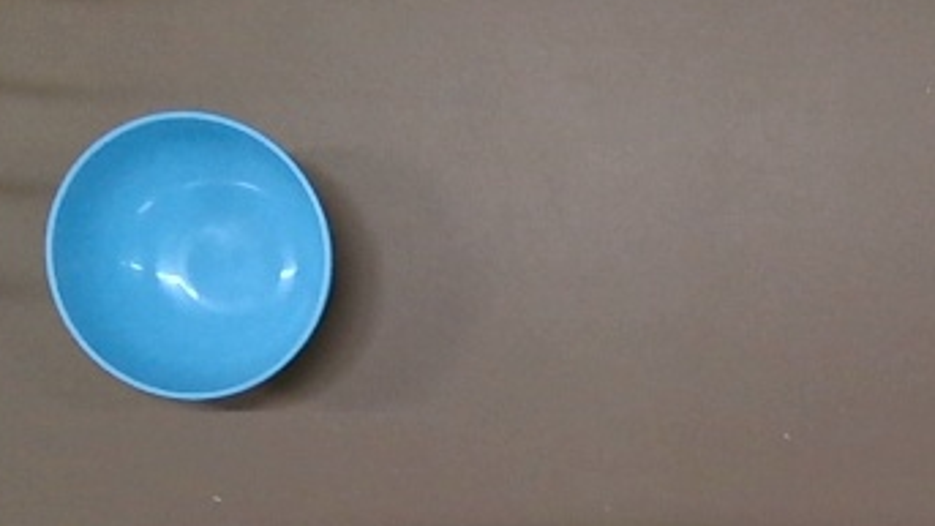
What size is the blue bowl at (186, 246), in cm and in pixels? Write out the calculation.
True size ≈ 13.7 cm
Edge pixels: (189, 113), (189, 399)
Size in the image = 399 - 113 = 286 px
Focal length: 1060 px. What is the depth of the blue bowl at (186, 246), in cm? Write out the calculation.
Depth = focal length · true size / size in the image = 1060 · 13.7 / 286 = 50.8 cm
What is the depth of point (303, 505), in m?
0.56
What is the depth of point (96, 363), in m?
0.56
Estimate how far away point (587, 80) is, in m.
0.54
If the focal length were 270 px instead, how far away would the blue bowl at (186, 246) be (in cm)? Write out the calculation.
Depth = focal length · true size / size in the image = 270 · 13.7 / 286 = 12.9 cm
